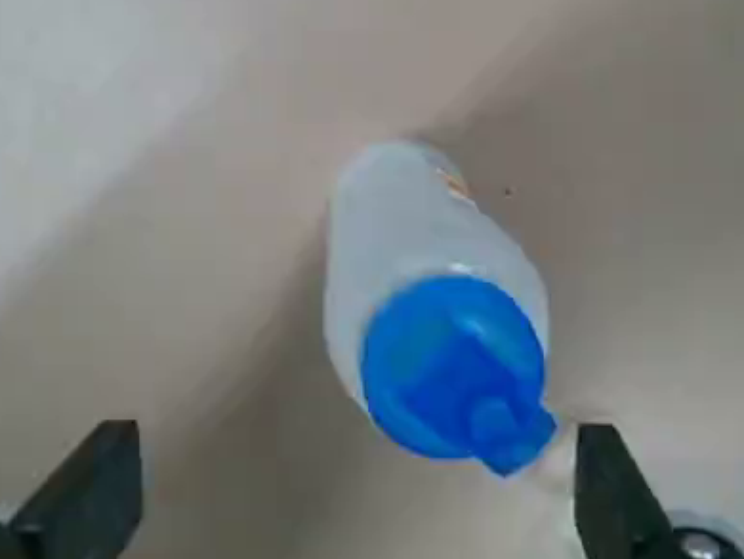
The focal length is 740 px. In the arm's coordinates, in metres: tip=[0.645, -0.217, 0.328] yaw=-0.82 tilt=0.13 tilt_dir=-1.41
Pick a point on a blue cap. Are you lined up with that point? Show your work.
Blue cap: pixel (451, 353)
Where the gripper would land: (343, 176)
Offset right in the picture: about 0.031 m
Offset up in the picture: about -0.018 m
Picture right, in the arm's axes = (cos(yaw), sin(yaw)) = (cos(-0.82), sin(-0.82)) = (0.682, -0.731)
Picture up, in the arm's axes = (-sin(yaw), cos(yaw)) = (0.731, 0.682)
Move = offset right * picture right + offset up * picture up = 0.031 * (0.682, -0.731) + (-0.018) * (0.731, 0.682) = (0.008, -0.035) m
New position = tip + move = (0.645, -0.217) + (0.008, -0.035) = (0.653, -0.252) m
Distance to move = sqrt(0.008^2 + (-0.035)^2) = 0.036 m
Lined up (within 0.02 m)? 0.036 >= 0.02, so no
